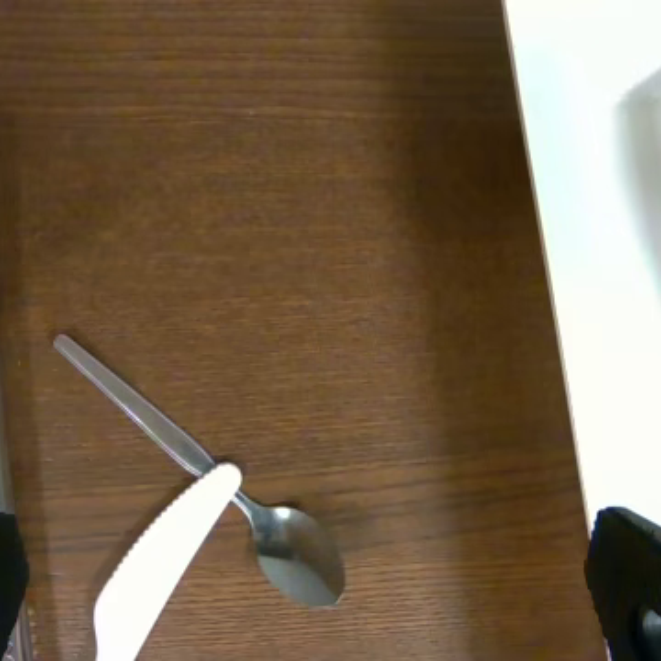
How far would my fingertips travel in a straight line to get to the metal spoon at (x=302, y=566)? Use cm. Round it.
Around 12 centimeters.
What planar move lines the claw up with the white plastic knife at (x=134, y=595), no forward motion? Use cm. Round it.
6 centimeters to the left, then 11 centimeters down.
